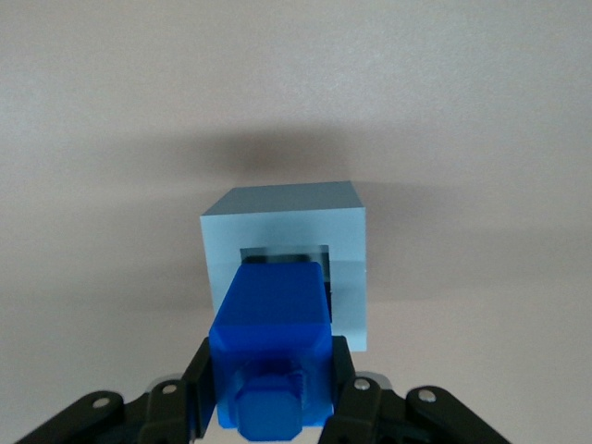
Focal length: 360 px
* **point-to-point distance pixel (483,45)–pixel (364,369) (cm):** 27
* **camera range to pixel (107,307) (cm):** 31
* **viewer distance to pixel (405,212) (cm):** 27
